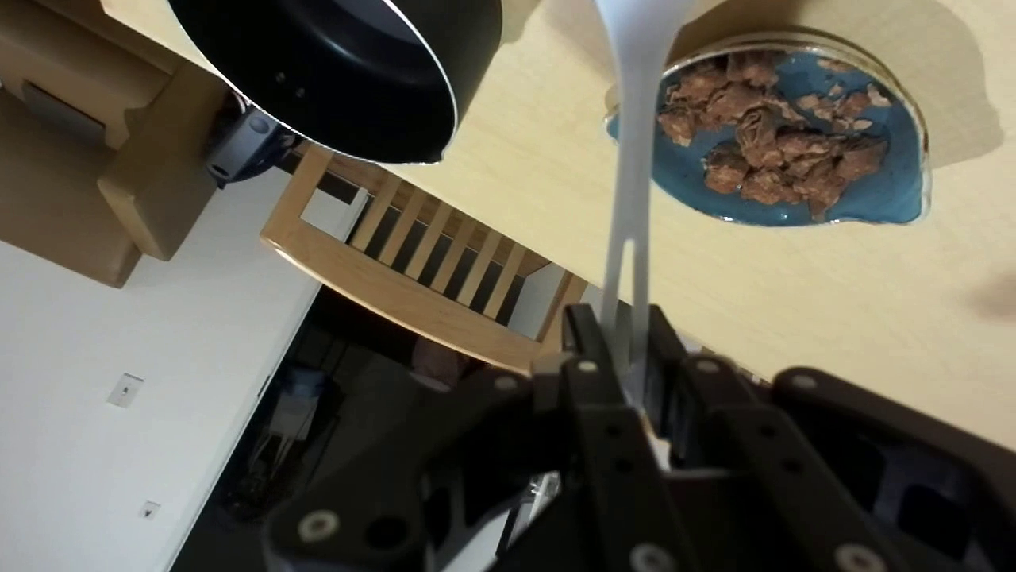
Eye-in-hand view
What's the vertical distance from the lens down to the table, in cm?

30.7 cm

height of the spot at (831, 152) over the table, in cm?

1.8 cm

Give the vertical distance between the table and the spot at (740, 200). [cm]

2.8 cm

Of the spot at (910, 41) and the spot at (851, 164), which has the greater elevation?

the spot at (851, 164)

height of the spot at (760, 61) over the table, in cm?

2.2 cm

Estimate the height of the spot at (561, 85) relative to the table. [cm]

0.0 cm

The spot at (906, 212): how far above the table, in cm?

4.8 cm

